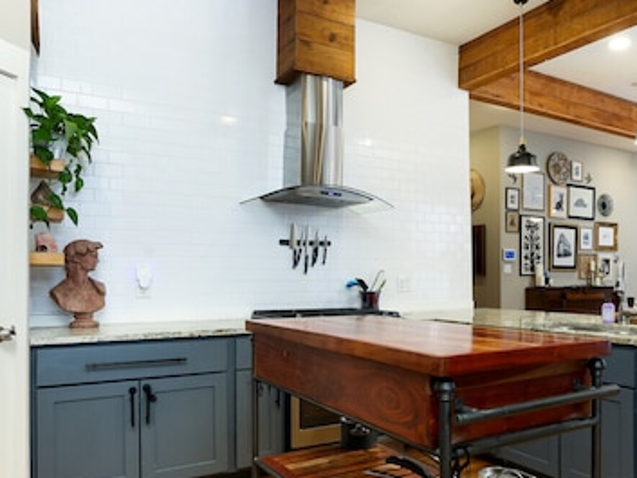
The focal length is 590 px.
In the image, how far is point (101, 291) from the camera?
133 inches

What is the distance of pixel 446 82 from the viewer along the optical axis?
4.61m

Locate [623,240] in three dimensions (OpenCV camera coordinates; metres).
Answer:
(4.00, 0.01, 7.20)

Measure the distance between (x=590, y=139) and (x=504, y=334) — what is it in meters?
6.19

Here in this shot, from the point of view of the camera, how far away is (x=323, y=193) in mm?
3721

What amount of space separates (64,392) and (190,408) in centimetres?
58

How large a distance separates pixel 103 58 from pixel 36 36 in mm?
373

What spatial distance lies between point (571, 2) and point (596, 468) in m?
3.20

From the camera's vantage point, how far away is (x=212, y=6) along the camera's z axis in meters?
3.89

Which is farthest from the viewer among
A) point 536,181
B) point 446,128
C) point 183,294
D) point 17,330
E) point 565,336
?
point 536,181

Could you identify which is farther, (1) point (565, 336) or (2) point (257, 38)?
(2) point (257, 38)

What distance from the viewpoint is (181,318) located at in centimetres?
363

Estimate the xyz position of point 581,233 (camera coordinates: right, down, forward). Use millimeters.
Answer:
(3226, -75, 6801)

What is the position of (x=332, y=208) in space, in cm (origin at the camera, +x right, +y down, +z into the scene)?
(12, -20, 408)

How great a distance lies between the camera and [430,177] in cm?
447

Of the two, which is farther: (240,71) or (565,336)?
(240,71)

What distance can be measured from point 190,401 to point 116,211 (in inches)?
46.0

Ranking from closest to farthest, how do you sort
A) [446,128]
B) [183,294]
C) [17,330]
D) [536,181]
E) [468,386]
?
[468,386] → [17,330] → [183,294] → [446,128] → [536,181]

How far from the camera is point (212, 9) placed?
3.89 meters

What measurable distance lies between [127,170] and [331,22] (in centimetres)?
154

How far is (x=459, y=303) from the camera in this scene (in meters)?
4.53

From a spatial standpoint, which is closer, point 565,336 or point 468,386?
point 468,386

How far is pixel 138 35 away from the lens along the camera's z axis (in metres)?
3.69
